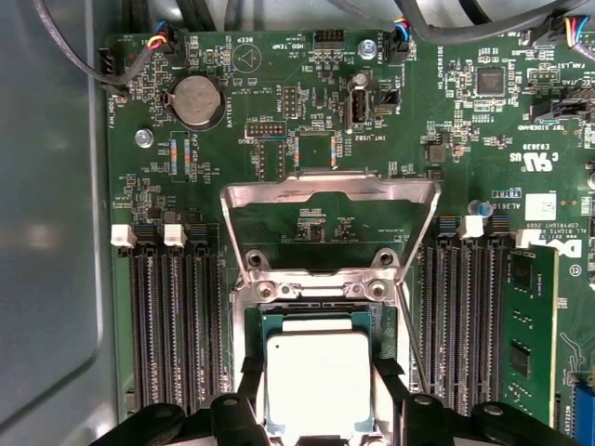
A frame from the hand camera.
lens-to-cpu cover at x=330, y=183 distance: 15.4 centimetres
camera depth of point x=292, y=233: 15.7 centimetres
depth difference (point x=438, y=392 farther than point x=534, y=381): 2.5 centimetres
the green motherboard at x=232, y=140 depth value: 15.5 centimetres
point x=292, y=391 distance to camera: 14.9 centimetres
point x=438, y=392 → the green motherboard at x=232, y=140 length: 14.0 centimetres
